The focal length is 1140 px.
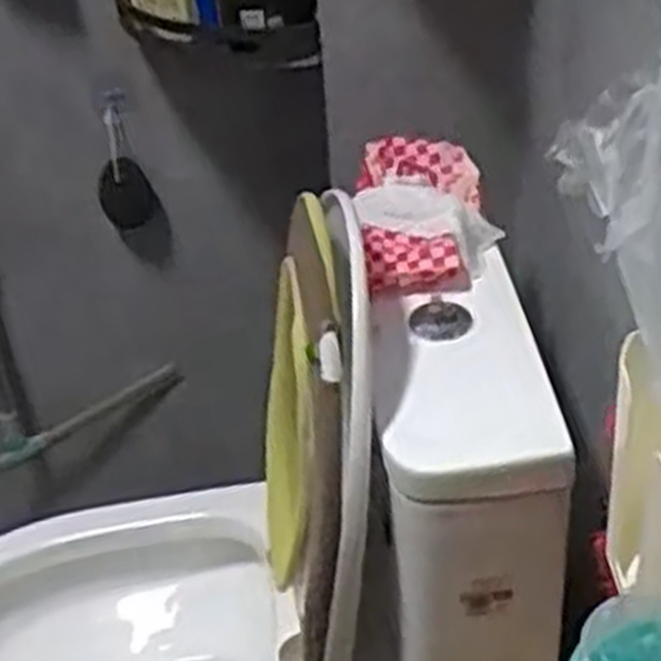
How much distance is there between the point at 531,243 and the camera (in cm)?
116.6

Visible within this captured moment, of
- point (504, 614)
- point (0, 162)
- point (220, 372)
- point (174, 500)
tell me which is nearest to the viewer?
point (504, 614)

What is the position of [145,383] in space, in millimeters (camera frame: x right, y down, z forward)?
(-261, 76, 1673)

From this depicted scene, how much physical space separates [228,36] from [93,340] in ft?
2.018

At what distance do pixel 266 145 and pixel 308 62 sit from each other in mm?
173

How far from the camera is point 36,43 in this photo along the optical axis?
1.301 m

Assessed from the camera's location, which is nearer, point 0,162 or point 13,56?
point 13,56

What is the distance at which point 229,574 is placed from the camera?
1342 millimetres

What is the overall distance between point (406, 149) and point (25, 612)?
2.205ft

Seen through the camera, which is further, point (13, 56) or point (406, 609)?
point (13, 56)

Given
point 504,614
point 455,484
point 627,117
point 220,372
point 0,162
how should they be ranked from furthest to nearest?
point 220,372, point 0,162, point 504,614, point 455,484, point 627,117

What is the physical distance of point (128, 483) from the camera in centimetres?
171.0

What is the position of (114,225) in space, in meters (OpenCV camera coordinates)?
(-0.277, -0.136, 1.528)

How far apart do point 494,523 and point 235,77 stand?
0.581 meters

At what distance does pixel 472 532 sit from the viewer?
3.011ft

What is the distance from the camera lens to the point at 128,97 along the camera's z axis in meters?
1.336

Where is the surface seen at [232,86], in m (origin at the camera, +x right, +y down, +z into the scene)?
(-0.103, -0.262, 1.253)

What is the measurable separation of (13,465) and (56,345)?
18.3 centimetres

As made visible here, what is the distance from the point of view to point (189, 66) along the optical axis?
1.241 meters

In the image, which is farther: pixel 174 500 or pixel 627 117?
pixel 174 500

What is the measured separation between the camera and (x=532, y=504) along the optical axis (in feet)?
2.912

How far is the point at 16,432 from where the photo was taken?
5.590 feet

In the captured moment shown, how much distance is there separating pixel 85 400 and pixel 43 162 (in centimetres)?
37.5
